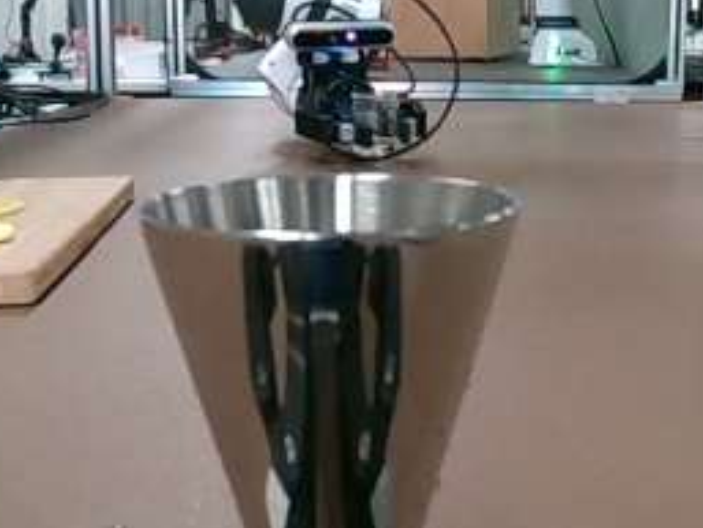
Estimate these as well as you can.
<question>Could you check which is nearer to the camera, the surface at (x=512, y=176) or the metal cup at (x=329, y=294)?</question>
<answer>The metal cup at (x=329, y=294) is closer to the camera.</answer>
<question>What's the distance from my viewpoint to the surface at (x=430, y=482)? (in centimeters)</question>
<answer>That's 13.3cm.</answer>
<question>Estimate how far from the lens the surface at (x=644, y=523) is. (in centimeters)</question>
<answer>It's 31.6cm away.</answer>
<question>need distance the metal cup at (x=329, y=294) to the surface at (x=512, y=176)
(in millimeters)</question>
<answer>roughly 909mm</answer>
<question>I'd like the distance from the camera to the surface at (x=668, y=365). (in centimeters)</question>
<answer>Its depth is about 45.7cm.</answer>
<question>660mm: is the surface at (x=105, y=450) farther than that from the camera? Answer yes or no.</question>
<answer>no</answer>
